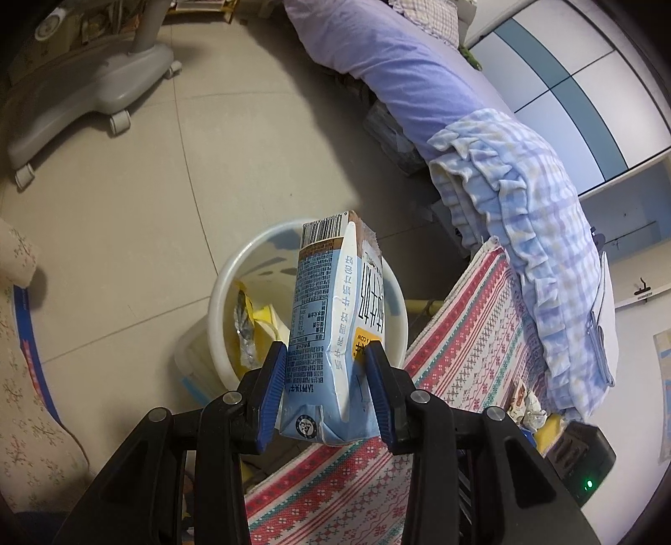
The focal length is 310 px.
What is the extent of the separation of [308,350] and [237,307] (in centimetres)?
21.9

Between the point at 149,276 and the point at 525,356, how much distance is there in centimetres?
72.6

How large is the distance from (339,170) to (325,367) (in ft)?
2.32

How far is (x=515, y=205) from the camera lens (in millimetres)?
343

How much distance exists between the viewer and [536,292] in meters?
0.34

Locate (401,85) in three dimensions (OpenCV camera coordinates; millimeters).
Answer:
(178, -478, 478)

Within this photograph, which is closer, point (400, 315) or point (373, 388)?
point (373, 388)

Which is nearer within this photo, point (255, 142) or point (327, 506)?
point (327, 506)

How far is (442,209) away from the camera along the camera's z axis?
827 mm

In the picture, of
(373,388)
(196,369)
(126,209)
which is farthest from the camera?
(126,209)

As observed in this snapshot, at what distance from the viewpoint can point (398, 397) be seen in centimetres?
6.9

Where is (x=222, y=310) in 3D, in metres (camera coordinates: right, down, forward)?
(-0.074, 0.019, 0.174)

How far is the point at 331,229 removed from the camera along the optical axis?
118mm

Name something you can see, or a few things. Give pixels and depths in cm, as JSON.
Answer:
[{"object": "white trash bin", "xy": [235, 268], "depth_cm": 18.5}, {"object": "blue checked blanket", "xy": [524, 234], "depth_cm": 35.0}, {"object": "light blue milk carton", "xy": [331, 318], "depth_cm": 9.7}]

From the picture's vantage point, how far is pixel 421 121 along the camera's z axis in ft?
1.58

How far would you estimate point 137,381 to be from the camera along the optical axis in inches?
13.99

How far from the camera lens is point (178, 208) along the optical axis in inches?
18.50

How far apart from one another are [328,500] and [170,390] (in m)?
0.36
